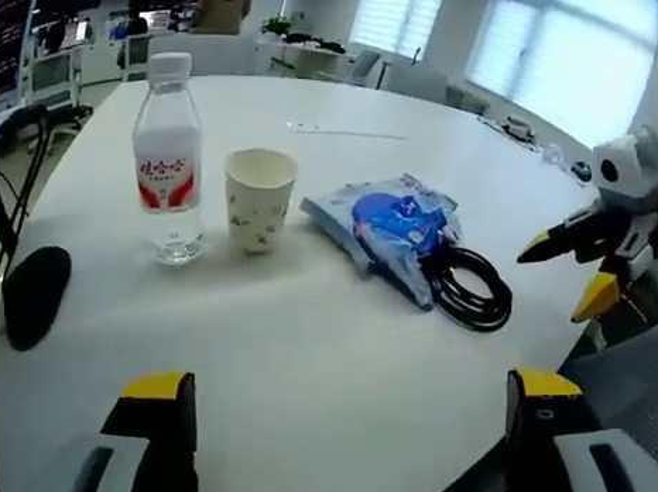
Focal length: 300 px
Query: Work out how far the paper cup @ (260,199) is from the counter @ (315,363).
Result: 13.0 cm
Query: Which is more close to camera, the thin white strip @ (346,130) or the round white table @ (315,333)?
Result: the round white table
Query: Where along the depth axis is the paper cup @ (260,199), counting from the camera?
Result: 22.3 cm
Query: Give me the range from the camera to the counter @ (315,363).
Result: 20.2 cm
